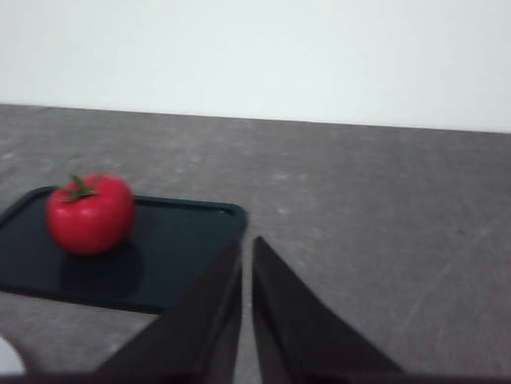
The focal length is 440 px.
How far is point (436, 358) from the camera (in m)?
0.325
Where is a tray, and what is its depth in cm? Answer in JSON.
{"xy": [176, 238], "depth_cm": 45.5}
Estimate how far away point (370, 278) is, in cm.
40.2
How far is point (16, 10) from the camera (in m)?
0.762
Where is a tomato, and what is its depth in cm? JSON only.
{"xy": [91, 211], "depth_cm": 40.4}
